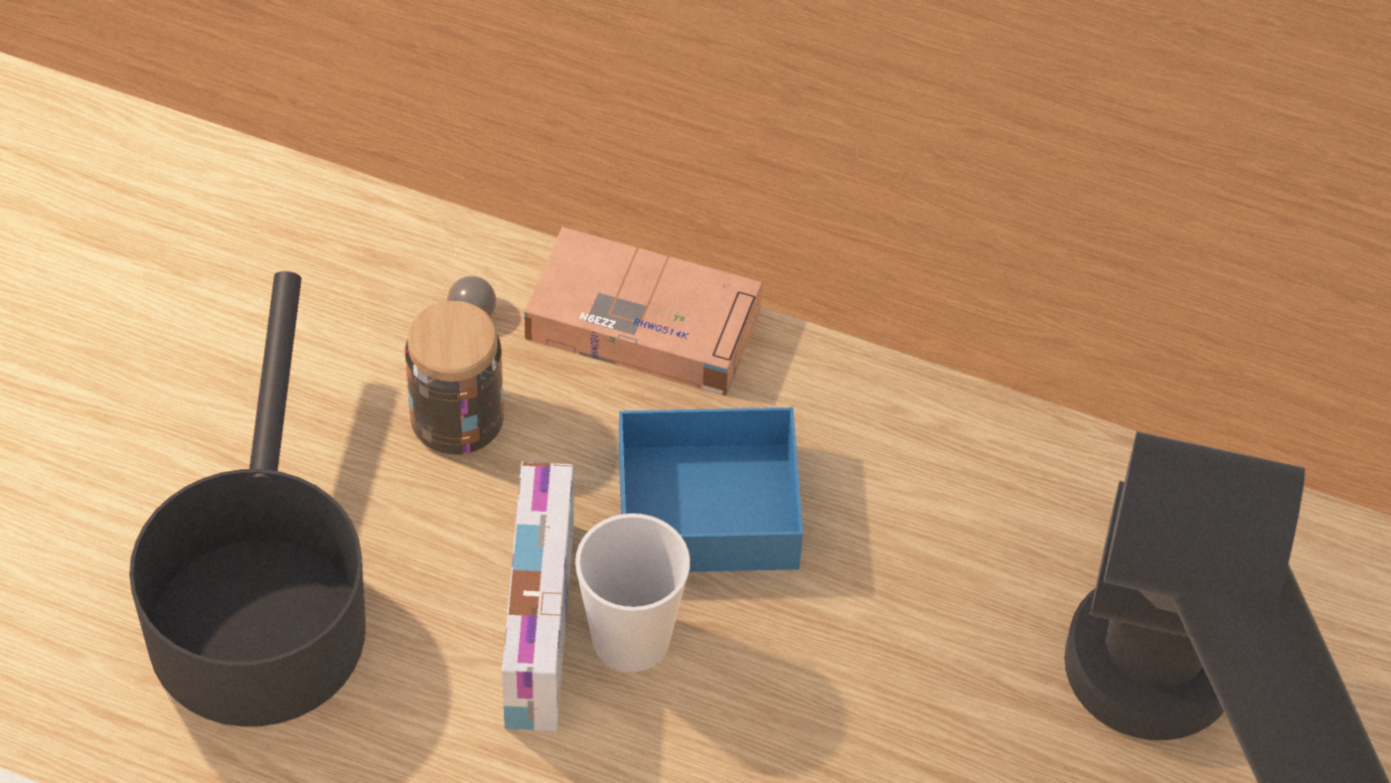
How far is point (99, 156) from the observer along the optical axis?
2728 mm

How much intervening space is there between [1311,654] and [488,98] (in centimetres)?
177.6

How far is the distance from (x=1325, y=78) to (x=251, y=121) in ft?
3.994

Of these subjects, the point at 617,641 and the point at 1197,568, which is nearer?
the point at 1197,568

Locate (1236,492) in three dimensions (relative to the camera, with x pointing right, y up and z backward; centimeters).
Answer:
(34.1, -6.3, -205.0)

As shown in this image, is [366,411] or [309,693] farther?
[366,411]

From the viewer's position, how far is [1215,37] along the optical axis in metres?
3.744

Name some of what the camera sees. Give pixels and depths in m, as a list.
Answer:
- cup (632, 578): 2.459 m
- jar (454, 378): 2.478 m

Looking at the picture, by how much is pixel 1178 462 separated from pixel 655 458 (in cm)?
60.5

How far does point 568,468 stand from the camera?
8.061 ft

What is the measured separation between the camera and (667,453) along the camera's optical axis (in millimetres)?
2567

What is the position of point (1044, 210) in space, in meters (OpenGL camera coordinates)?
(0.385, 0.200, -3.592)

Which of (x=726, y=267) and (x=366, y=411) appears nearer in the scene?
(x=366, y=411)

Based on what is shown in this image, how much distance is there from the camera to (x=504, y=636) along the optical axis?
2.471 meters

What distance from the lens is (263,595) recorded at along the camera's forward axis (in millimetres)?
2481

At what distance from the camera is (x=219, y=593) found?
97.68 inches

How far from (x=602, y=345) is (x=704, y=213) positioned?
99.1 cm

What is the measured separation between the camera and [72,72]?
3668 millimetres
